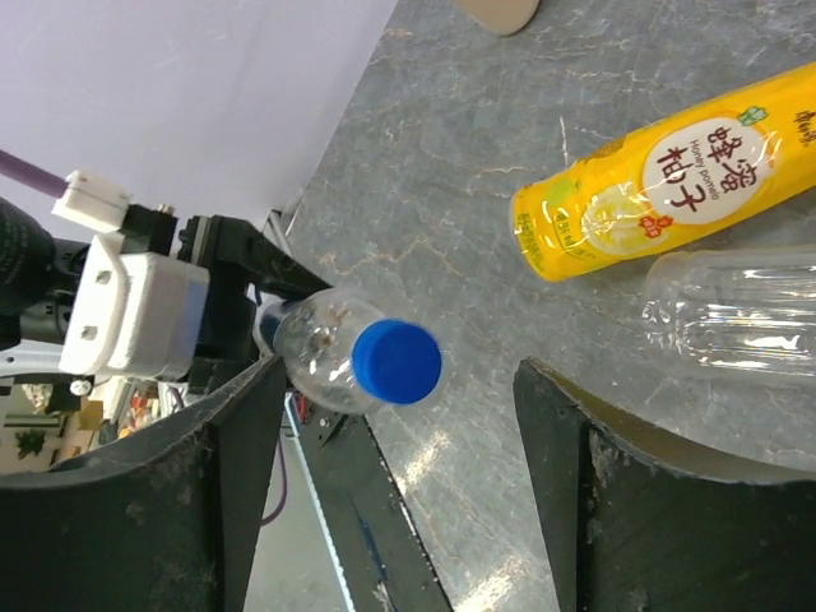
Query: The cap seen at (395, 353) is the destination. Which way should the yellow juice bottle be pushed: left or right?
Result: left
Query: Is the cap seen at (395, 353) more than 1.4 cm wide?
Result: yes
Query: In the image, to move the yellow juice bottle to the cap seen at (395, 353), is the direction down or up?
Result: down
